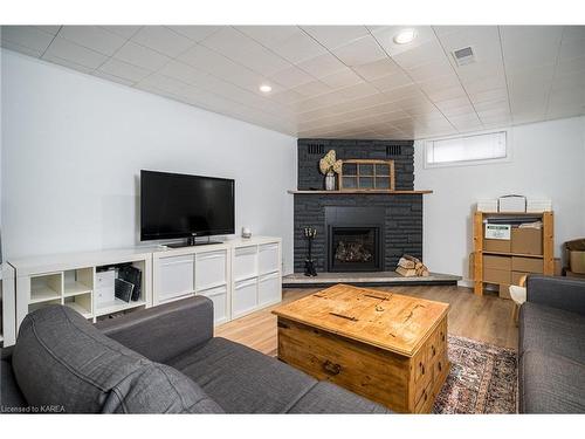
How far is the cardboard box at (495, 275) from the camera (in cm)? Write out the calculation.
Endpoints: (482, 274), (511, 277)
Real size ≈ 36.6 cm
Size in the image = √((511 - 482)² + (277 - 274)²) = 29 px
Focal length ≈ 290 px
Distance = focal length · real size / size in the image = 290 · 36.6 / 29 = 366.0 cm
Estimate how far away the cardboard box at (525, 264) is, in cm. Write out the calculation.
Endpoints: (511, 264), (543, 266)
Real size ≈ 38.1 cm
Size in the image = √((543 - 511)² + (266 - 264)²) = 32 px
Distance = focal length · real size / size in the image = 290 · 38.1 / 32 = 345.3 cm
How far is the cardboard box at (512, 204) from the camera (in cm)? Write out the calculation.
Endpoints: (496, 203), (527, 203)
Real size ≈ 37.9 cm
Size in the image = 527 - 496 = 31 px
Distance = focal length · real size / size in the image = 290 · 37.9 / 31 = 354.5 cm
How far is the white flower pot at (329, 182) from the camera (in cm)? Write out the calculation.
Endpoints: (330, 171), (330, 190)
Real size ≈ 28.2 cm
Size in the image = 190 - 171 = 19 px
Distance = focal length · real size / size in the image = 290 · 28.2 / 19 = 430.4 cm
